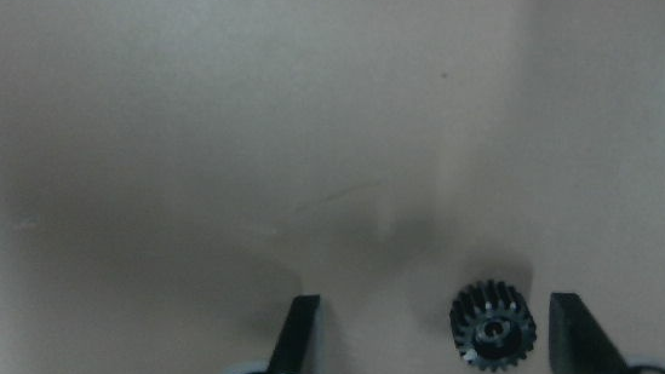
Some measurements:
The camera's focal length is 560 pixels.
object width the gear: 2.1 centimetres
the gear z-depth: 15.0 centimetres
